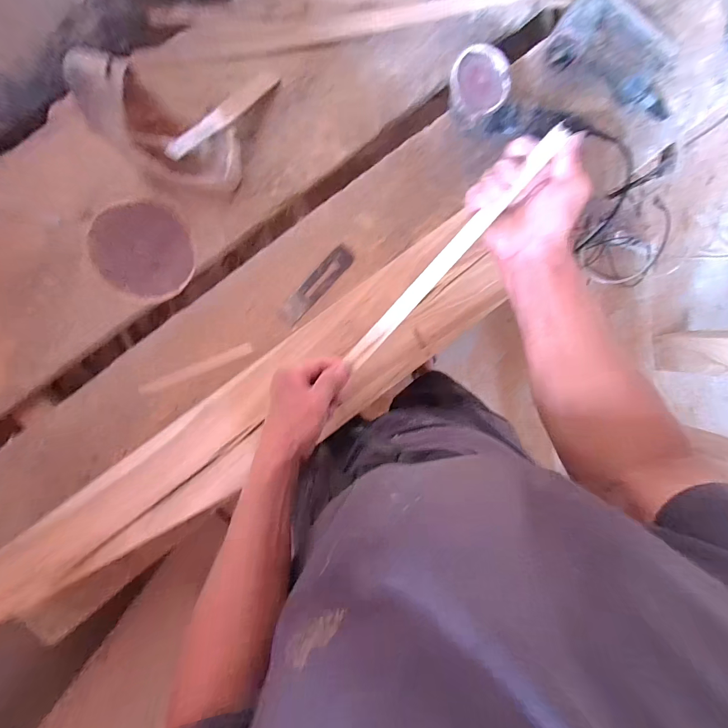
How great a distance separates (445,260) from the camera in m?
0.37

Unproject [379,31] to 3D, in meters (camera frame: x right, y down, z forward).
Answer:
(0.027, -0.591, 0.596)

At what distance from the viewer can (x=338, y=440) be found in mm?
513

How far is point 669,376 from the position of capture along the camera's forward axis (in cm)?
178.5

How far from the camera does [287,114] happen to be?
0.58m

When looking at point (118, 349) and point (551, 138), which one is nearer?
point (551, 138)

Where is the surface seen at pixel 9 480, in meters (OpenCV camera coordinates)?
(-0.633, 0.207, 0.604)

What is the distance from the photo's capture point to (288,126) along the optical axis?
58.0 cm

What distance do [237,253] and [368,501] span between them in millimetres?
518

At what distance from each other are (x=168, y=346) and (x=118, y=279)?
0.445 ft

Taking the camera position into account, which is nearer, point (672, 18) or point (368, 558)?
point (368, 558)

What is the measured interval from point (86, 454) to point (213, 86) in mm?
692

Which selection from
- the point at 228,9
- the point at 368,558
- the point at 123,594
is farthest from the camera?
the point at 123,594

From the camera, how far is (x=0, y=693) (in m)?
0.78

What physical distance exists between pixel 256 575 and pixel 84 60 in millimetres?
559

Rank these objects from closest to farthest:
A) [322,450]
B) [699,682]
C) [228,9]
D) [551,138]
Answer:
[699,682], [551,138], [322,450], [228,9]

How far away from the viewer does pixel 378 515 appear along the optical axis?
277 millimetres

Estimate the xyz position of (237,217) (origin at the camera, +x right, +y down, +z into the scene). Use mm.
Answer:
(-227, -262, 603)

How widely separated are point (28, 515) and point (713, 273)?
2.46m

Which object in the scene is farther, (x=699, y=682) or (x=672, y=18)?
(x=672, y=18)

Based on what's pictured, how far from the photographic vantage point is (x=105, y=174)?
1.968ft

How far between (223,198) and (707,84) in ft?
3.21

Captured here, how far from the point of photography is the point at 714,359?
1.31m
